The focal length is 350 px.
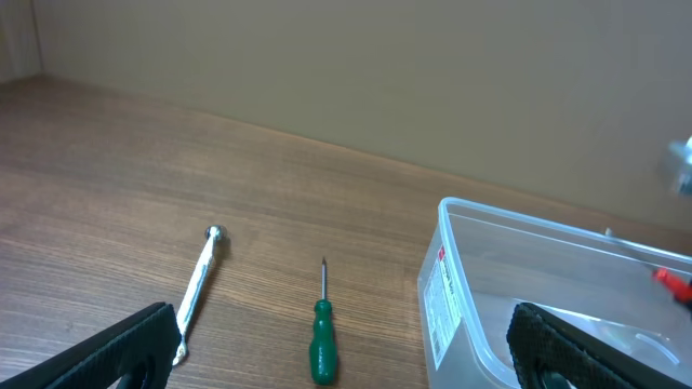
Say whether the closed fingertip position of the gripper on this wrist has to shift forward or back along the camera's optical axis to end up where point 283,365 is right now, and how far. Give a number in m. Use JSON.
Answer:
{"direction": "forward", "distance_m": 0.162}

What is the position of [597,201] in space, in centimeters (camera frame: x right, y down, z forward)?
(45.4, 1.1, 63.2)

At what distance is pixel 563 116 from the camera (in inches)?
22.08

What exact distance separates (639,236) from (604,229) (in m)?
0.072

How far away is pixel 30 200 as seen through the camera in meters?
0.334

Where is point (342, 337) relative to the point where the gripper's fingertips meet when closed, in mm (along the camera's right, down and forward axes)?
(-4, 84, 194)

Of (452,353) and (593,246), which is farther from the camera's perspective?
(593,246)

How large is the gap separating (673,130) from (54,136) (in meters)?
0.898

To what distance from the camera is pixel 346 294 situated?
330 mm

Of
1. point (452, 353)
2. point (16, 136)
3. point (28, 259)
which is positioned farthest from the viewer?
point (16, 136)

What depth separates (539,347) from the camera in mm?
81

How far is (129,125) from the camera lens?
498 mm

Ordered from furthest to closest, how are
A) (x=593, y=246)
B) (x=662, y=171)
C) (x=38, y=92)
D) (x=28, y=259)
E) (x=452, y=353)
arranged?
(x=662, y=171)
(x=38, y=92)
(x=593, y=246)
(x=28, y=259)
(x=452, y=353)

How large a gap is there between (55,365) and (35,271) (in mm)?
290

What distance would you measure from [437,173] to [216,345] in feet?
1.515

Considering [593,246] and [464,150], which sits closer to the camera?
[593,246]

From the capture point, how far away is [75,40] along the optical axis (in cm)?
55.5

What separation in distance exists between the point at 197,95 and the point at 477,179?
1.664 feet

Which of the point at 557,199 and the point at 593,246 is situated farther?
the point at 557,199

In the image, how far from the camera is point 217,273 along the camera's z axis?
1.034 ft

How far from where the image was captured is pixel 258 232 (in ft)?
1.230

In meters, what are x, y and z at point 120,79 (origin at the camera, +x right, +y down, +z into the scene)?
(-0.380, -0.194, 0.582)

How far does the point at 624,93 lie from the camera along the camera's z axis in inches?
21.08

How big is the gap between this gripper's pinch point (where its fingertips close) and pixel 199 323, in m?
0.217

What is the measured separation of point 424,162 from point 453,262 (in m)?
0.391

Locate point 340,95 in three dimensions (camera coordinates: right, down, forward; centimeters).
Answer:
(-1.3, -16.3, 57.3)

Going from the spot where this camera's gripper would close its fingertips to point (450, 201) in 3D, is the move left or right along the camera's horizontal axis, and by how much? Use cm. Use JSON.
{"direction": "right", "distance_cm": 9.5}
